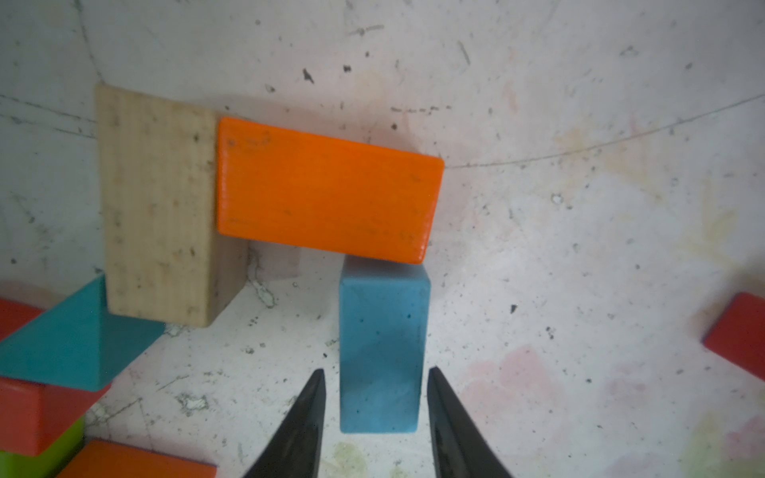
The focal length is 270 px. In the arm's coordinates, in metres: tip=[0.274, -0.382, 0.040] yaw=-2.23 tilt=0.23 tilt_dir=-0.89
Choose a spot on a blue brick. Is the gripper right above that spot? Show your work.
Blue brick: at (381, 331)
Going straight down, the gripper lands at: (378, 385)
Error right in the picture ≈ 0.001 m
Error up in the picture ≈ 0.023 m
Picture right, in the arm's axes = (cos(yaw), sin(yaw)) = (cos(-2.23), sin(-2.23)) = (-0.612, -0.790)
Picture up, in the arm's axes = (-sin(yaw), cos(yaw)) = (0.790, -0.612)
Move = error right × picture right + error up × picture up = 0.001 × (-0.612, -0.790) + 0.023 × (0.790, -0.612) = (0.018, -0.015) m
Target = tip + move = (0.274, -0.382) + (0.018, -0.015) = (0.292, -0.397) m
Distance to move = √(0.018² + (-0.015)²) = 0.023 m
Lined up (within 0.02 m)? 0.023 ≥ 0.02, so no
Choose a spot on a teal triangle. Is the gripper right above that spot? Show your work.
Teal triangle: at (70, 343)
Going straight down, the gripper lands at: (378, 385)
Error right in the picture ≈ -0.093 m
Error up in the picture ≈ 0.023 m
Picture right, in the arm's axes = (cos(yaw), sin(yaw)) = (cos(-2.23), sin(-2.23)) = (-0.612, -0.790)
Picture up, in the arm's axes = (-sin(yaw), cos(yaw)) = (0.790, -0.612)
Move = error right × picture right + error up × picture up = -0.093 × (-0.612, -0.790) + 0.023 × (0.790, -0.612) = (0.075, 0.059) m
Target = tip + move = (0.274, -0.382) + (0.075, 0.059) = (0.349, -0.323) m
Distance to move = √(0.075² + 0.059²) = 0.095 m
Lined up (within 0.02 m)? 0.095 ≥ 0.02, so no
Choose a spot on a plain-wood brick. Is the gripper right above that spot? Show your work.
Plain-wood brick: at (158, 208)
Going straight down, the gripper lands at: (378, 385)
Error right in the picture ≈ -0.059 m
Error up in the picture ≈ 0.061 m
Picture right, in the arm's axes = (cos(yaw), sin(yaw)) = (cos(-2.23), sin(-2.23)) = (-0.612, -0.790)
Picture up, in the arm's axes = (-sin(yaw), cos(yaw)) = (0.790, -0.612)
Move = error right × picture right + error up × picture up = -0.059 × (-0.612, -0.790) + 0.061 × (0.790, -0.612) = (0.084, 0.009) m
Target = tip + move = (0.274, -0.382) + (0.084, 0.009) = (0.358, -0.373) m
Distance to move = √(0.084² + 0.009²) = 0.084 m
Lined up (within 0.02 m)? 0.084 ≥ 0.02, so no
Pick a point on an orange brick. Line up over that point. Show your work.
Orange brick: at (327, 190)
Going straight down, the gripper lands at: (378, 385)
Error right in the picture ≈ -0.014 m
Error up in the picture ≈ 0.065 m
Picture right, in the arm's axes = (cos(yaw), sin(yaw)) = (cos(-2.23), sin(-2.23)) = (-0.612, -0.790)
Picture up, in the arm's axes = (-sin(yaw), cos(yaw)) = (0.790, -0.612)
Move = error right × picture right + error up × picture up = -0.014 × (-0.612, -0.790) + 0.065 × (0.790, -0.612) = (0.060, -0.029) m
Target = tip + move = (0.274, -0.382) + (0.060, -0.029) = (0.334, -0.411) m
Distance to move = √(0.060² + (-0.029)²) = 0.067 m
Lined up before moving (within 0.02 m)? 0.067 ≥ 0.02, so no
